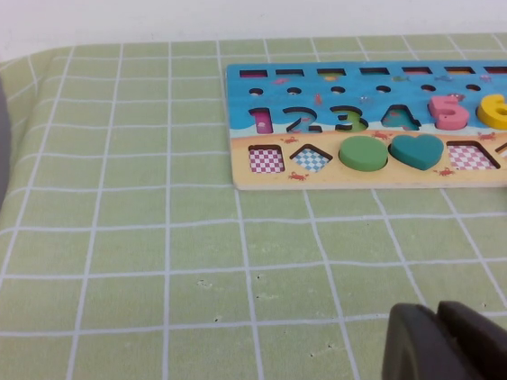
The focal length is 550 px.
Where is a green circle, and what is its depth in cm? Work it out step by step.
Position in the image: (363, 152)
Edge pixels: (339, 153), (387, 153)
Apparent size = 387 - 339 = 48 px
Physical size ≈ 3.3 cm
Depth = focal length · physical size / apparent size = 550 · 3.3 / 48 = 37.8 cm
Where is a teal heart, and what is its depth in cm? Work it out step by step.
Position in the image: (418, 150)
Edge pixels: (392, 141), (440, 157)
Apparent size = √((440 - 392)² + (157 - 141)²) = 51 px
Physical size ≈ 3.5 cm
Depth = focal length · physical size / apparent size = 550 · 3.5 / 51 = 37.7 cm
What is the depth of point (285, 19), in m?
0.562
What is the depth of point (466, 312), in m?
0.107
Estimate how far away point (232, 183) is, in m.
0.376
